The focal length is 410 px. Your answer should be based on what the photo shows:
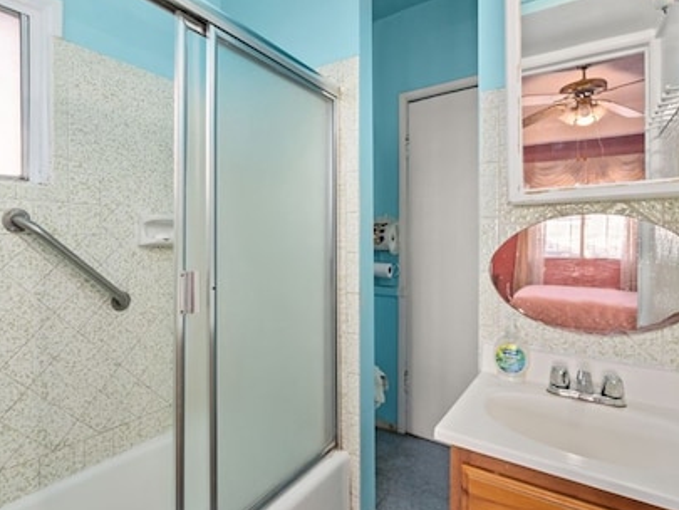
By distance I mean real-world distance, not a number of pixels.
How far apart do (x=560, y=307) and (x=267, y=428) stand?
3.32ft

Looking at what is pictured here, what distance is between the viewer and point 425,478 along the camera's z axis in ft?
7.11

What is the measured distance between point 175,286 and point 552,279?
109cm

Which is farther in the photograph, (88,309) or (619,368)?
(88,309)

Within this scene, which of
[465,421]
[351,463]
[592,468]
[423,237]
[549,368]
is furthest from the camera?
[423,237]

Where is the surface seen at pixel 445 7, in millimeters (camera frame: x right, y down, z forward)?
(595, -1431, 2366)

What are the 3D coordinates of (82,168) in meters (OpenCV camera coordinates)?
(-0.93, -0.32, 1.41)

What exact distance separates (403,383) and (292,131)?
175cm

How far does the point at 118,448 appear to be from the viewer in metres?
1.56

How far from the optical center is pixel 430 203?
98.6 inches

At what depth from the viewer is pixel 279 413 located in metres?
1.50

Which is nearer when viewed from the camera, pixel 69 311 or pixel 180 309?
pixel 180 309

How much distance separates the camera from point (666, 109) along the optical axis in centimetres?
107

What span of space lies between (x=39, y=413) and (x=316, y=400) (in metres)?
0.96

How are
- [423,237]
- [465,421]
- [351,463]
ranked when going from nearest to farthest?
[465,421], [351,463], [423,237]

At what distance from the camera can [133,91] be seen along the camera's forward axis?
153cm

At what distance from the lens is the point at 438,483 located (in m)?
2.13

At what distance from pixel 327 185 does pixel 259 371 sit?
0.76 metres

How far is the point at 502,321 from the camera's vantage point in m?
1.34

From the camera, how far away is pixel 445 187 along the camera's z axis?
8.05 ft

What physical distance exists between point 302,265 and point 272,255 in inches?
6.7

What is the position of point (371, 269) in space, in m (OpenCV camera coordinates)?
(0.12, 0.05, 1.78)

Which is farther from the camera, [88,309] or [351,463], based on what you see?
[351,463]
